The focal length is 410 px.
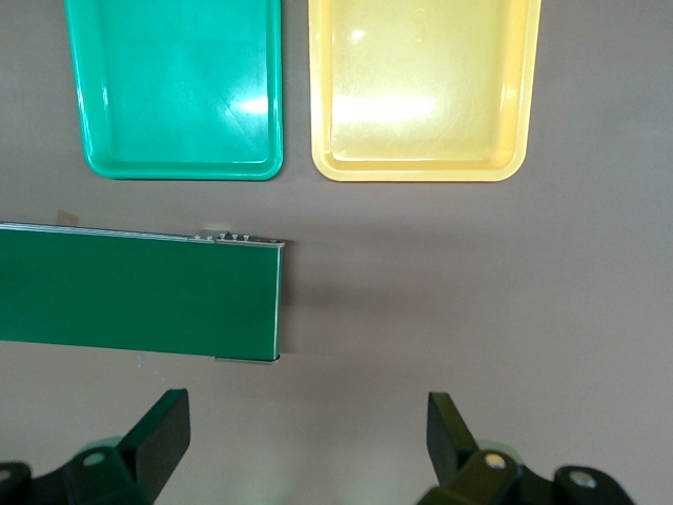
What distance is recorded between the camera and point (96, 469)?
0.334 feet

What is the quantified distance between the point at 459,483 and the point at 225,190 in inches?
19.66

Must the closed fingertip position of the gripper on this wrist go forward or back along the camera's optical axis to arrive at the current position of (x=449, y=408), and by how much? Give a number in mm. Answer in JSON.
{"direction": "back", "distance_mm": 32}

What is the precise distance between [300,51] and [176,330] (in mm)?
383

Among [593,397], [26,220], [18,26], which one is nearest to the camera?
[18,26]

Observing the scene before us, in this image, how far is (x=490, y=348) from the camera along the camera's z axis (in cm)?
58.5

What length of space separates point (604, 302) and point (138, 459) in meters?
0.624

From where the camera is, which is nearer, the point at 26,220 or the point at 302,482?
the point at 26,220

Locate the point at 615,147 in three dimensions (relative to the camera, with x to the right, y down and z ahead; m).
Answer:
(0.356, -0.137, 0.519)

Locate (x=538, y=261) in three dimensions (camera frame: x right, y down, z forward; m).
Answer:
(0.274, 0.010, 0.555)

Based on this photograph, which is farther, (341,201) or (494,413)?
(494,413)

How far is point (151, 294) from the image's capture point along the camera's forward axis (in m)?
0.504

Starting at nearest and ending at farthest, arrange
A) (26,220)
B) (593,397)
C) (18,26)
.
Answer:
(18,26) < (26,220) < (593,397)

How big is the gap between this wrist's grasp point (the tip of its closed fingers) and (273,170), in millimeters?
395

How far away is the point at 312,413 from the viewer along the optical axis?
614mm

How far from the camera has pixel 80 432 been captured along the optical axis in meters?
0.628

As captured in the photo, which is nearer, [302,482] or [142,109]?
[142,109]

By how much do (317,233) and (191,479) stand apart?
44.9cm

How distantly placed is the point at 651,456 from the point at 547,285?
0.333 m

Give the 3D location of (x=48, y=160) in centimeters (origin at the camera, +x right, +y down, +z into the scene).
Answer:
(-38.6, -12.5, 53.6)

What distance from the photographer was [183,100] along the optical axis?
0.517 metres

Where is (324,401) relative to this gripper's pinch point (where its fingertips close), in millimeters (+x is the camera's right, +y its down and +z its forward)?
(-11, 161, 445)

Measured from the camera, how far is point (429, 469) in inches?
24.91

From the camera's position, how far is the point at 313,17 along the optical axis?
1.556ft

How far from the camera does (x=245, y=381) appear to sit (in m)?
0.604

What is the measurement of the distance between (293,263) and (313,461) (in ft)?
1.050

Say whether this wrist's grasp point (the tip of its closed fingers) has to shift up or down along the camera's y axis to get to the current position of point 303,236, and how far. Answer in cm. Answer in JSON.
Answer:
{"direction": "up", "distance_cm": 8.4}
